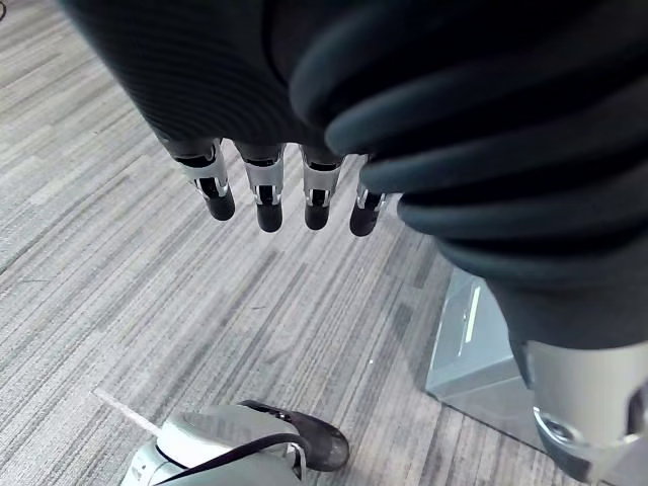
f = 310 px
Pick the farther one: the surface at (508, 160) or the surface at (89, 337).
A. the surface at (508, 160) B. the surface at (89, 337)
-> B. the surface at (89, 337)
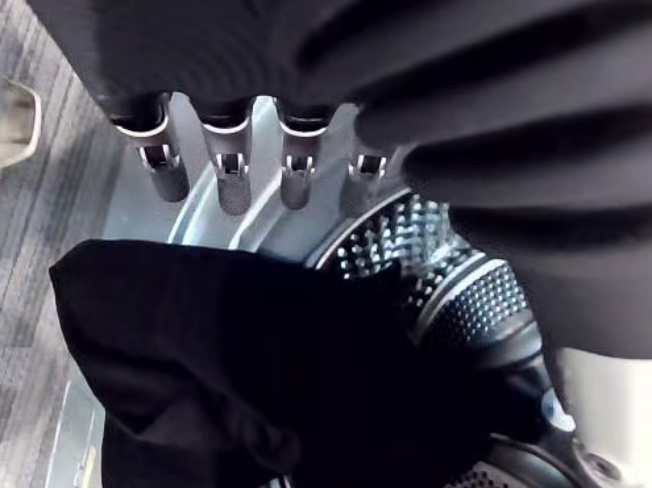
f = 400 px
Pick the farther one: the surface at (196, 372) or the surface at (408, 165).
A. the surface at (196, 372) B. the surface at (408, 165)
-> A. the surface at (196, 372)
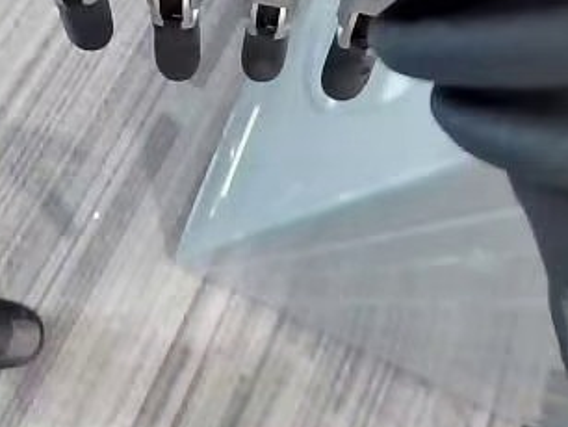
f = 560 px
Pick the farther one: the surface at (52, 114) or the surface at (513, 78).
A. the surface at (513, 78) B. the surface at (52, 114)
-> B. the surface at (52, 114)
